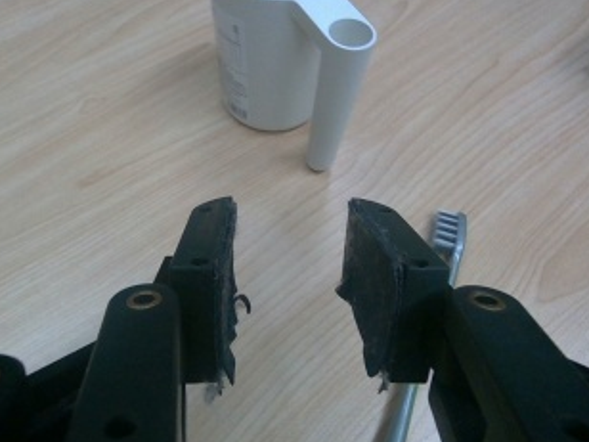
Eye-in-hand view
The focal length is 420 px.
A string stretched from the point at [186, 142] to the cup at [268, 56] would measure 8.3 centimeters.
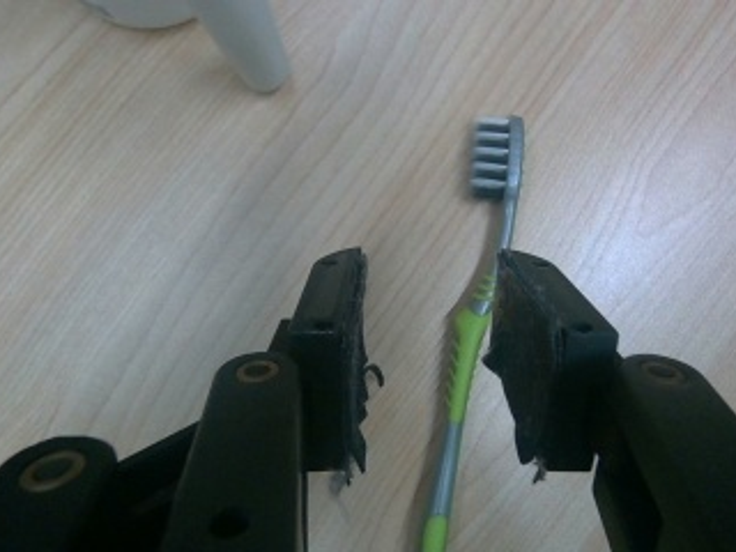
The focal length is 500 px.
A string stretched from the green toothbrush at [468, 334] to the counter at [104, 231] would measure 13.5 centimeters.
